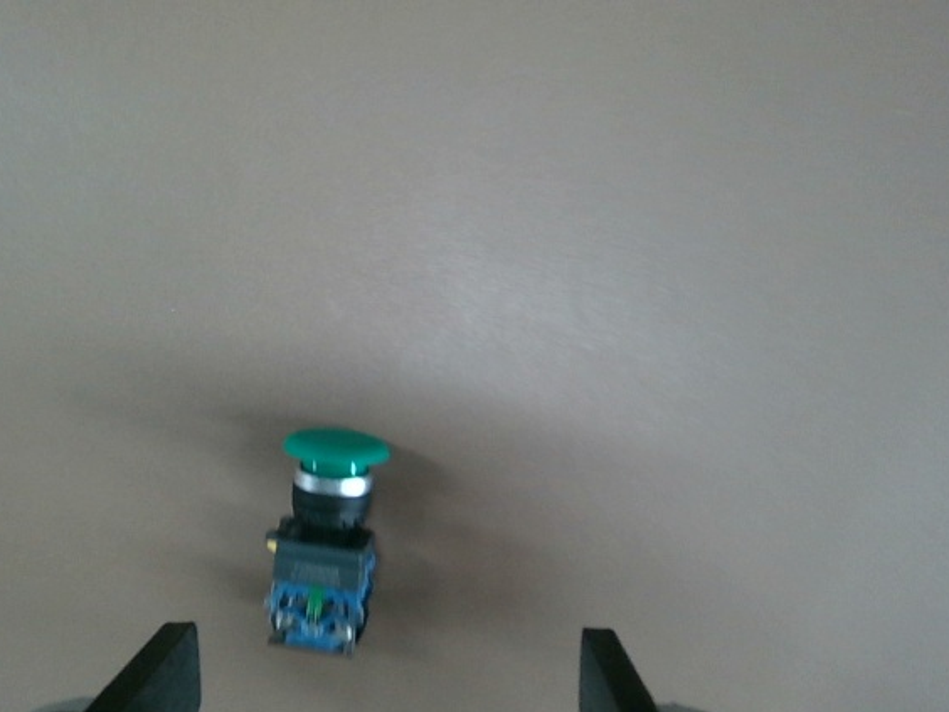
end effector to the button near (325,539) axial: 74 millimetres.
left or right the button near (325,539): Left.
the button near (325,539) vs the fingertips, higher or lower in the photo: Higher.
